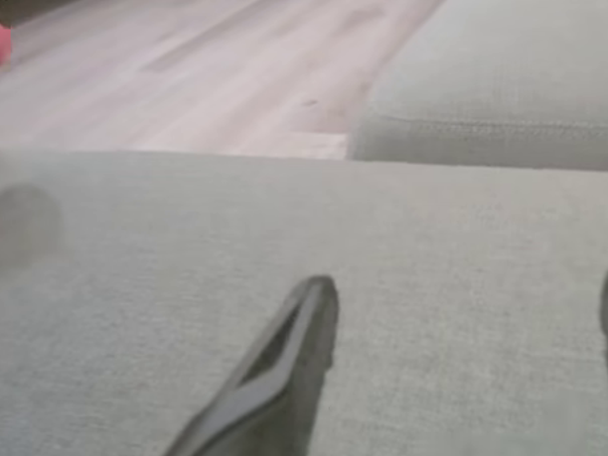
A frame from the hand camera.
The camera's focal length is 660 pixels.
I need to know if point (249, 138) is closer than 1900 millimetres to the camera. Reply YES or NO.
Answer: YES.
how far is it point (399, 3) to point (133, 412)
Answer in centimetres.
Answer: 203.7
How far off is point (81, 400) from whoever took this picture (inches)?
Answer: 10.8
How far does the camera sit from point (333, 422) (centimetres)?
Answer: 23.3
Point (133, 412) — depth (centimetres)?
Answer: 26.1
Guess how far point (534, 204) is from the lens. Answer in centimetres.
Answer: 33.9
